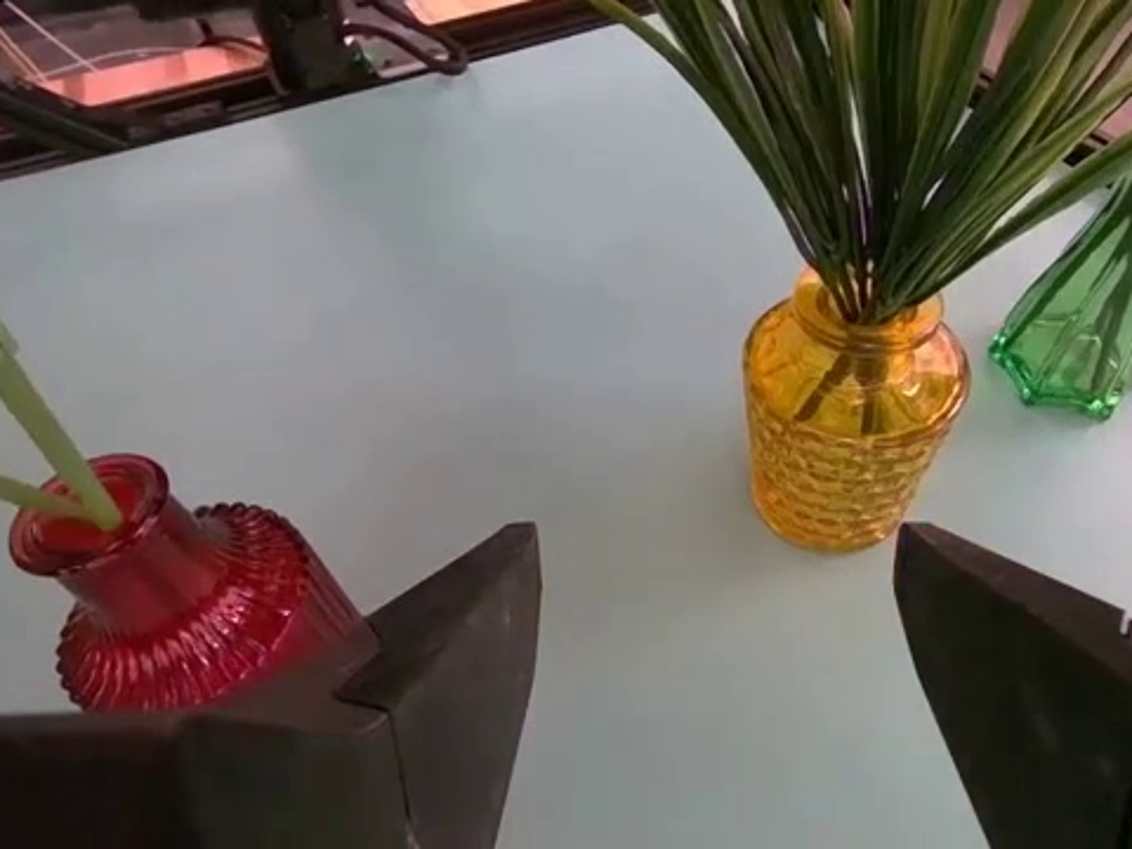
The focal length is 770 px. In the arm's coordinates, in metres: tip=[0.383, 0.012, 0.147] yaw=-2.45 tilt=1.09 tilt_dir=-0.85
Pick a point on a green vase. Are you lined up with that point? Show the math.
Green vase: at (1102, 291)
Spot straight below the gripper: (731, 844)
Error right in the picture ≈ 0.151 m
Error up in the picture ≈ 0.175 m
Picture right, in the arm's axes = (cos(yaw), sin(yaw)) = (cos(-2.45), sin(-2.45)) = (-0.770, -0.638)
Picture up, in the arm's axes = (-sin(yaw), cos(yaw)) = (0.638, -0.770)
Move = error right * picture right + error up * picture up = 0.151 * (-0.770, -0.638) + 0.175 * (0.638, -0.770) = (-0.005, -0.231) m
New position = tip + move = (0.383, 0.012) + (-0.005, -0.231) = (0.378, -0.219) m
Length of the move = sqrt((-0.005)^2 + (-0.231)^2) = 0.231 m
Lined up (within 0.02 m)? 0.231 >= 0.02, so no
